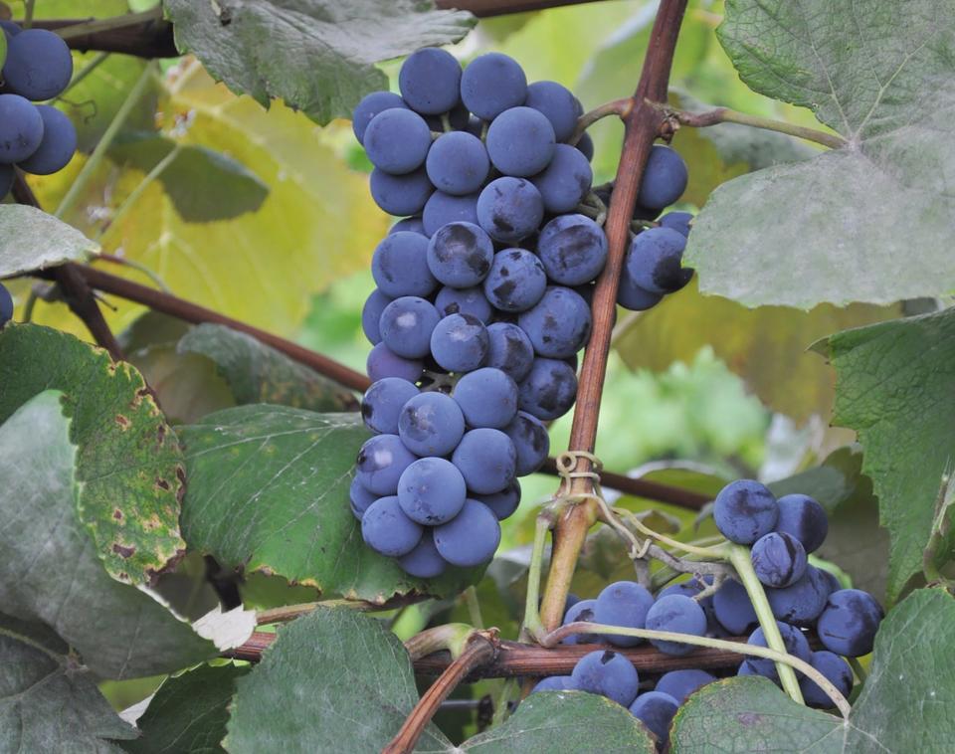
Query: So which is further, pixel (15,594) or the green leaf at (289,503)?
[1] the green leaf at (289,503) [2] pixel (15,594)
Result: [1]
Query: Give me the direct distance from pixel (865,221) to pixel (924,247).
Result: 0.7 inches
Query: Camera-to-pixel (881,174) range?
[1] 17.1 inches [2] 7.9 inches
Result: [1]
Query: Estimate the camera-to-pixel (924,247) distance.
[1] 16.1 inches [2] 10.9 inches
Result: [1]
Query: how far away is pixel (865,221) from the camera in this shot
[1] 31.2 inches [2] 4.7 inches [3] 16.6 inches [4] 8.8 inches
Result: [3]
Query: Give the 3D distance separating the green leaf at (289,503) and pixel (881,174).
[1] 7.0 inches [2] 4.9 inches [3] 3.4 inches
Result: [1]
